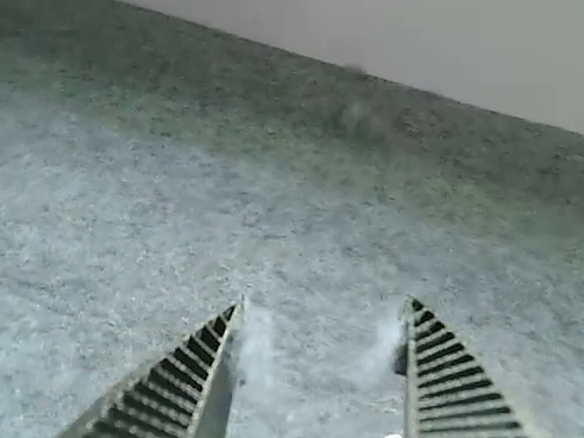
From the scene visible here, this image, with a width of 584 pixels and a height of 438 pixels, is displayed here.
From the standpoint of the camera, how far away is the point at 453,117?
1.472 feet

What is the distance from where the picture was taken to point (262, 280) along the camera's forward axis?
28.1 centimetres

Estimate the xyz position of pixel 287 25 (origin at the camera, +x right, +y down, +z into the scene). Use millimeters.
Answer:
(-4, -158, 445)

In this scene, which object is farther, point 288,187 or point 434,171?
point 434,171

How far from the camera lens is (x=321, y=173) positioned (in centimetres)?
36.2

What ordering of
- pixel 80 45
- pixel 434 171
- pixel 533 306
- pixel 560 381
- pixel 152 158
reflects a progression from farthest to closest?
pixel 80 45 → pixel 434 171 → pixel 152 158 → pixel 533 306 → pixel 560 381

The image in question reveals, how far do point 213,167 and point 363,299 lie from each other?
0.436ft

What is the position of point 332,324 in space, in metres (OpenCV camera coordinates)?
(0.020, 0.052, 0.267)

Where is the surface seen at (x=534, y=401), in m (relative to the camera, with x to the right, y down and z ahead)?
(0.114, 0.086, 0.255)

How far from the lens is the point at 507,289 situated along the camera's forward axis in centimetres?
30.9

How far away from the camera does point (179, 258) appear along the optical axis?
0.282 meters

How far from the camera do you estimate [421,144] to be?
0.410 m

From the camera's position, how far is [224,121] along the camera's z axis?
15.37 inches

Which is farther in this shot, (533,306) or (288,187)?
(288,187)

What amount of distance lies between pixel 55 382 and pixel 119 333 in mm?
34

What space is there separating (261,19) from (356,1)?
79mm

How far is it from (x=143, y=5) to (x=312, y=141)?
20.1 centimetres

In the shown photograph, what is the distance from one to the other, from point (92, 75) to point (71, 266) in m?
0.201

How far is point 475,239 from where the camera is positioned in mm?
337

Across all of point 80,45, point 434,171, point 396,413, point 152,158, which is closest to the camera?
point 396,413

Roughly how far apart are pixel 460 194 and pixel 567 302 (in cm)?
9.7

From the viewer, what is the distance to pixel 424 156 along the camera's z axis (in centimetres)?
39.8

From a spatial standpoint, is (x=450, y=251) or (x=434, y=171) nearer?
(x=450, y=251)
